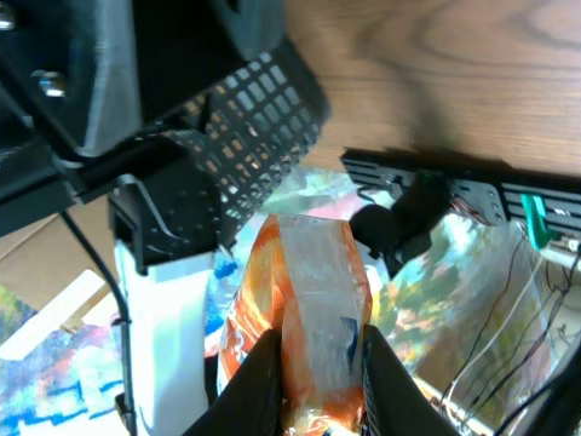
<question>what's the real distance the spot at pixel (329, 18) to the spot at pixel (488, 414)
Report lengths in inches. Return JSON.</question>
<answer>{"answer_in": 66.5}</answer>
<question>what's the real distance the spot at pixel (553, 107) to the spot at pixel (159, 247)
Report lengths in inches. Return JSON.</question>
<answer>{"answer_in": 14.0}</answer>
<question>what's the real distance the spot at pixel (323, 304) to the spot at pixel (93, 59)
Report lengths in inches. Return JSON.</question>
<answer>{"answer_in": 3.4}</answer>
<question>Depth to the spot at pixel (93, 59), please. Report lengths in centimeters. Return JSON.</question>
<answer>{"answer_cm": 10.6}</answer>
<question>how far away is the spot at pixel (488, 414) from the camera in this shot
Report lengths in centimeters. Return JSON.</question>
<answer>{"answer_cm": 155.6}</answer>
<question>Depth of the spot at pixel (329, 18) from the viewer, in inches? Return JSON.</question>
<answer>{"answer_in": 19.0}</answer>
